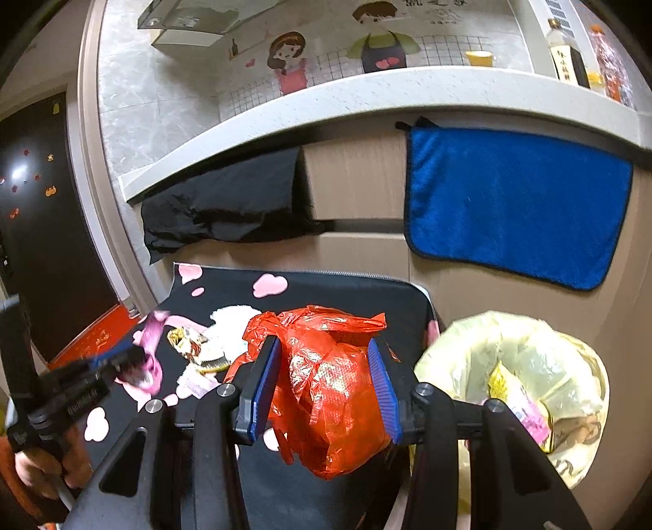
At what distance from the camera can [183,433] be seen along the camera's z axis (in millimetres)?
63

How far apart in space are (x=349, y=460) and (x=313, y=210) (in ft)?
1.228

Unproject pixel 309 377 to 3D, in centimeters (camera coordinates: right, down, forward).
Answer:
(-0.7, 4.7, 11.1)

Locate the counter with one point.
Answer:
(435,87)

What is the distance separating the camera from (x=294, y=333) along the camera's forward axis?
0.429 ft

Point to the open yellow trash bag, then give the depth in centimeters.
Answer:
(525, 367), 23.6 centimeters

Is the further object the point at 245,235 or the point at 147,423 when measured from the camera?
the point at 245,235

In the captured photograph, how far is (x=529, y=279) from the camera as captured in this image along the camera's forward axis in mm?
288

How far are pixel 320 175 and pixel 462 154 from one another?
0.216 meters

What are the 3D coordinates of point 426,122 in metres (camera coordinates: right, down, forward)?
(0.138, -0.208, 0.274)

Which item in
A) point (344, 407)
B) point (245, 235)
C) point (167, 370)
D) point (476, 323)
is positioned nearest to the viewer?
point (344, 407)

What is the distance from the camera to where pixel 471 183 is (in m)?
0.269

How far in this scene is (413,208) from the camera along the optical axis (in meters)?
0.321

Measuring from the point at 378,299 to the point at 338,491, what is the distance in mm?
284

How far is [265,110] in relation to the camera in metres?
0.323

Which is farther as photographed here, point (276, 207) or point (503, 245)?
point (276, 207)

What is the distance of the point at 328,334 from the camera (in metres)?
0.132

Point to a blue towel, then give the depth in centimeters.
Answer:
(513,203), 25.2 centimeters

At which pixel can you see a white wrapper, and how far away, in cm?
(197, 381), 30.6 cm

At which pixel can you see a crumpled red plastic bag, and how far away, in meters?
(330, 391), 0.106 meters

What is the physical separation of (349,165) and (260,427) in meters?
0.353

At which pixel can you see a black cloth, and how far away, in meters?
(228, 207), 0.430 meters

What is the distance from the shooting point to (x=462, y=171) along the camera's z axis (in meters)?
0.267
